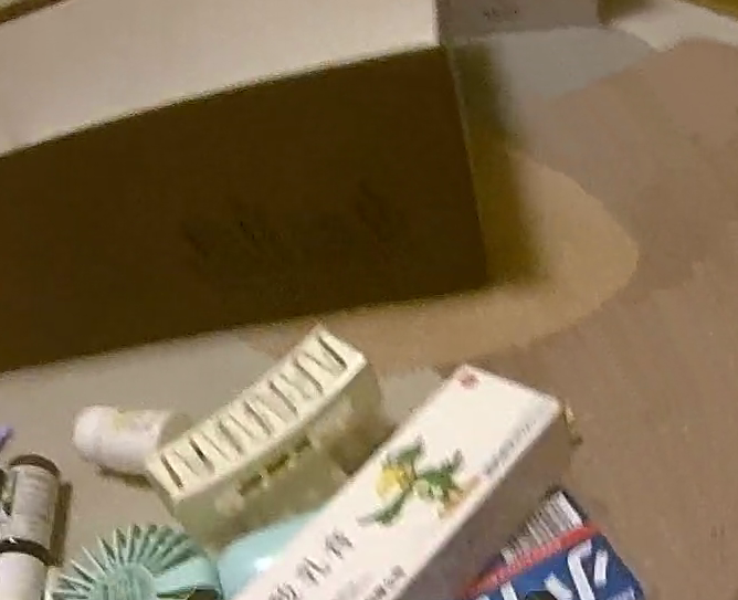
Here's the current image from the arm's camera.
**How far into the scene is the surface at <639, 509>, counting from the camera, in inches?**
About 10.6 in.

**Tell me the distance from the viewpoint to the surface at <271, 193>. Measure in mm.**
331 mm.

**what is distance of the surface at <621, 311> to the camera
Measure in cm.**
The depth is 33.8 cm.

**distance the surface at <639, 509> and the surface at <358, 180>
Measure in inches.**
Around 6.5 in, point to point.

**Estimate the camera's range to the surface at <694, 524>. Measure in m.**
Estimated at 0.259 m.

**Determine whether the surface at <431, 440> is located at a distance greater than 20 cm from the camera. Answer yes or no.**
Yes

